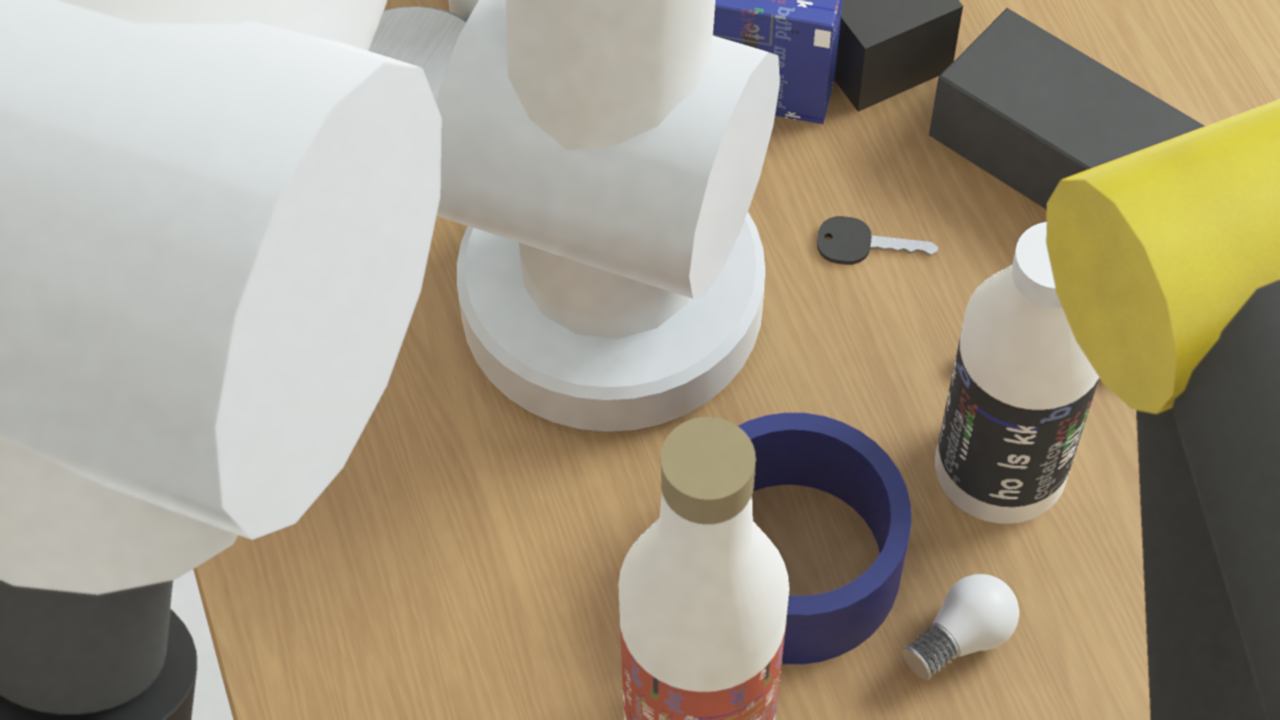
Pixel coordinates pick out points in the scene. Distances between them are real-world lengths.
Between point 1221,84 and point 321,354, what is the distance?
716mm

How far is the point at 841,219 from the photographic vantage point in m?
1.034

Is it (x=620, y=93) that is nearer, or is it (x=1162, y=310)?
(x=1162, y=310)

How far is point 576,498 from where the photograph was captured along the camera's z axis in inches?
37.89

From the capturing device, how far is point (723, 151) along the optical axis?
85.6 centimetres

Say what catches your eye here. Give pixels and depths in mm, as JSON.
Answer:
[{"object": "key", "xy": [860, 241], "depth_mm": 1027}]

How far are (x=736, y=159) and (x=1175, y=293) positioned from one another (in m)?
0.388

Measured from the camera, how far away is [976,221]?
3.402ft

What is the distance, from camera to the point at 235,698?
0.915 m

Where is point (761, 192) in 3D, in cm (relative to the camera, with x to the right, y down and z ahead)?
(5.7, -7.8, 104.7)

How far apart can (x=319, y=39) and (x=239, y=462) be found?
8.9cm

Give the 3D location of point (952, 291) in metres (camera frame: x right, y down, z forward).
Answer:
(0.142, -0.031, 1.017)

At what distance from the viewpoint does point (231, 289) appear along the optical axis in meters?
0.415

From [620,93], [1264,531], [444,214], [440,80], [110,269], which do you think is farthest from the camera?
[440,80]

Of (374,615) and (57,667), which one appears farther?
(374,615)

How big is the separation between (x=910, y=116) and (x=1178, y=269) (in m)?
0.564

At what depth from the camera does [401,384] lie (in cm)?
99.3

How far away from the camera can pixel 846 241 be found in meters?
1.028
